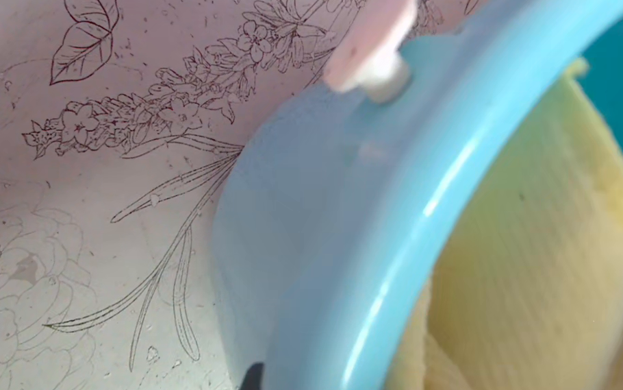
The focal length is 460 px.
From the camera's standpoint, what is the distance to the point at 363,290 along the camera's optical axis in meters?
0.06

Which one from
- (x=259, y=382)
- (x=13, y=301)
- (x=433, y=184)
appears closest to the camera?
(x=433, y=184)

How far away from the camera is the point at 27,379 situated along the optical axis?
0.776 ft

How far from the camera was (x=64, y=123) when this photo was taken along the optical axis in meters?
0.24

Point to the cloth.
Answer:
[519, 240]

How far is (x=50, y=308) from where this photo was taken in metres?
0.24

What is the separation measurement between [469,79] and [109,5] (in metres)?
0.24

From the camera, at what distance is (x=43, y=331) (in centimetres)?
23.8

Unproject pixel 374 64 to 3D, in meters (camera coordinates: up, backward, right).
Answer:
(0.018, -0.067, 0.009)

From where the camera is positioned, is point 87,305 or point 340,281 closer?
point 340,281

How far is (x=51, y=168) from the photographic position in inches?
9.38

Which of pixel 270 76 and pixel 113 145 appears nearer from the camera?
pixel 113 145

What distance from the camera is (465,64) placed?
6.2 cm

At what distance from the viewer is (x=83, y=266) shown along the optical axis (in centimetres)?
24.3

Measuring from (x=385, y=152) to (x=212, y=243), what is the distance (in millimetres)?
204

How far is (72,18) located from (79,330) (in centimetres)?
15.5

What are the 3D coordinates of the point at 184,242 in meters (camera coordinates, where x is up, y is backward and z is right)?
(-0.023, -0.258, -0.071)
